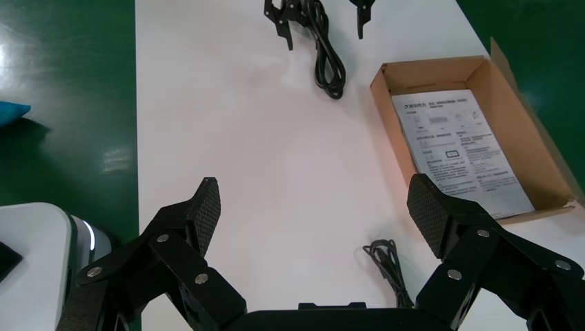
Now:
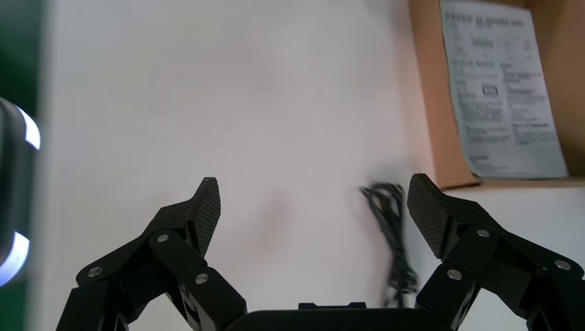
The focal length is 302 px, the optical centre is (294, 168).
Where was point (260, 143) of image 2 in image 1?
[283, 224]
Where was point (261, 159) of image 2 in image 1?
[286, 236]
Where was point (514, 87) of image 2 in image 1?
[472, 148]
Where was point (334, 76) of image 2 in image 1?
[329, 167]
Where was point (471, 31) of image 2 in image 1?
[427, 113]
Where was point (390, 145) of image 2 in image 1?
[380, 210]
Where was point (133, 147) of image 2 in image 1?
hidden
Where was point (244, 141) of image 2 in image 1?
[272, 225]
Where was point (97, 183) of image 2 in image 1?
hidden
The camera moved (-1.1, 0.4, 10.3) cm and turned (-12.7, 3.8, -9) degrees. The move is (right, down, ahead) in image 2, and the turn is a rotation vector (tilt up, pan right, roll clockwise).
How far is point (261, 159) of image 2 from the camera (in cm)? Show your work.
In image 1: (286, 236)
Lens distortion: small
Corrected for the turn = (286, 236) rotated by (12.7, -3.8, 9) degrees = (261, 165)
Shift in y = 165 − 159 = 6 px, too small to triangulate
Depth ≈ 25.9 cm
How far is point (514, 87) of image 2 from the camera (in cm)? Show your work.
In image 1: (472, 148)
Lens distortion: small
Corrected for the turn = (472, 148) rotated by (12.7, -3.8, 9) degrees = (457, 108)
Shift in x = 457 − 514 = -57 px
Pixels from centre = 457 − 294 = 163 px
Depth = (focal length × move right − pixels from centre × move ahead) / shift = (302 × (-1.1) − 163 × 10.3) / (-57) = (-332.2 − 1678.9) / (-57) = -2011.1 / (-57) = 35.3 cm
